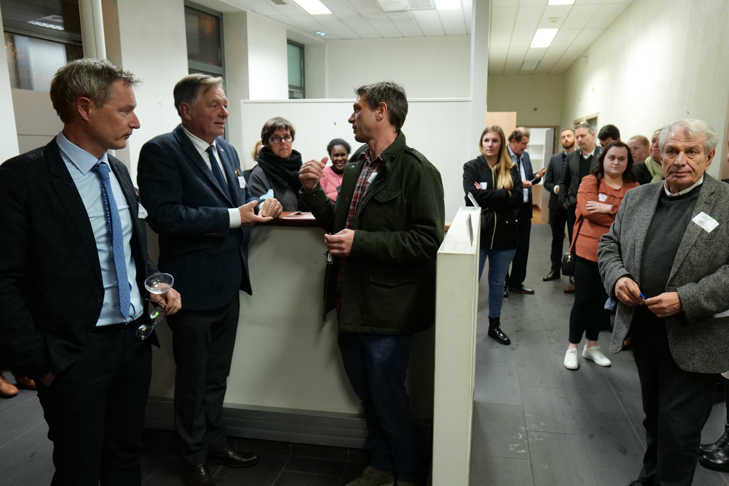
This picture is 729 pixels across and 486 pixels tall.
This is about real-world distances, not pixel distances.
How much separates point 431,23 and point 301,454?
7882 millimetres

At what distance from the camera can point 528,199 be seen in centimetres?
483

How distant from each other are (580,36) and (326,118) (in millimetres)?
5509

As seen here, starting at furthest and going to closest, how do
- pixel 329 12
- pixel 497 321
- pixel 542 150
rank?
pixel 542 150 → pixel 329 12 → pixel 497 321

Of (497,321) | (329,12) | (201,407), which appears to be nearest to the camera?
(201,407)

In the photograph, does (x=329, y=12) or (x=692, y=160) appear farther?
(x=329, y=12)

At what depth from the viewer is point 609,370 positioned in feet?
10.5

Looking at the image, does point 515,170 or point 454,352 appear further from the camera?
point 515,170

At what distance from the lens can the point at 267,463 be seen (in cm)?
229

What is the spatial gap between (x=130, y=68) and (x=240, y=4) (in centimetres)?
245

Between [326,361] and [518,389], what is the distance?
1323 mm

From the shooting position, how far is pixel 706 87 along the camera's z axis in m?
4.15

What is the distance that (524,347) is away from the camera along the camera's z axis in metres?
3.63

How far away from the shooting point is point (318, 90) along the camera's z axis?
10309mm

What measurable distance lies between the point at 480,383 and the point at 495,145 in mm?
1691

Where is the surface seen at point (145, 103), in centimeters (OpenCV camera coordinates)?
(-238, -151, 583)

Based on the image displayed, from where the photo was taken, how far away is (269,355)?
7.85ft

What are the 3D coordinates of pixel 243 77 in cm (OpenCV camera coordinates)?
(-180, -248, 794)

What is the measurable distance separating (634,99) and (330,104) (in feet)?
12.5

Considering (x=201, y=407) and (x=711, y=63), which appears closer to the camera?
(x=201, y=407)

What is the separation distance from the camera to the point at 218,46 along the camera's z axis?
794cm

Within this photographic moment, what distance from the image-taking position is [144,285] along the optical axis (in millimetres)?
1679

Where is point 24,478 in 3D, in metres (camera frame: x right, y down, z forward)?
(-1.45, 1.01, 2.25)
